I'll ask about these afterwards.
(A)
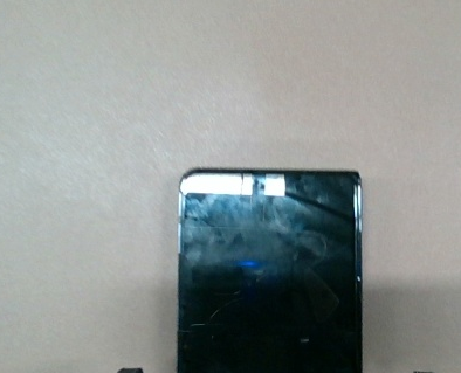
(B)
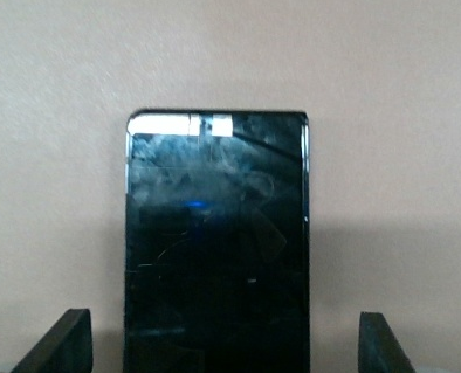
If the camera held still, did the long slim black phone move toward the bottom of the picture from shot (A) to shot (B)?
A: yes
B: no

B

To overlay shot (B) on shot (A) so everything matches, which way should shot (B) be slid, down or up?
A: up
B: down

B

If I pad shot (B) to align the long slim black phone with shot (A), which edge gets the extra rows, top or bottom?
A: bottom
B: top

B

